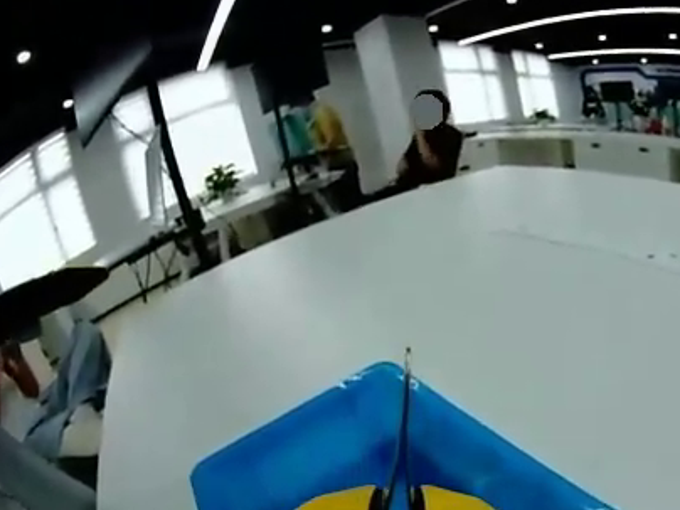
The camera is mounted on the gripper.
Can you see whether the spot at 433,229 or the spot at 145,488 is farther from the camera?
[A] the spot at 145,488
[B] the spot at 433,229

B

Distance between the spot at 145,488 and the spot at 433,229 please
[A] 154.8cm
[B] 52.7cm
[C] 90.3cm

B

Is it more than 30cm from the camera to the spot at 615,403?
[A] No
[B] Yes

A

what is distance of the spot at 355,108 to the camera
[A] 242.8cm
[B] 444.9cm
[C] 72.3cm
[D] 132.5cm

B

I need to know if the spot at 393,111 is closer than 160cm to the camera.
[A] Yes
[B] No

B

What's the distance to the spot at 625,162 from the camera position?
[A] 111.7cm
[B] 175.3cm

B

How far away from the viewer does the spot at 374,456 sit?
[A] 6.1cm
[B] 17.7cm
[C] 3.6cm
[D] 10.4cm

B

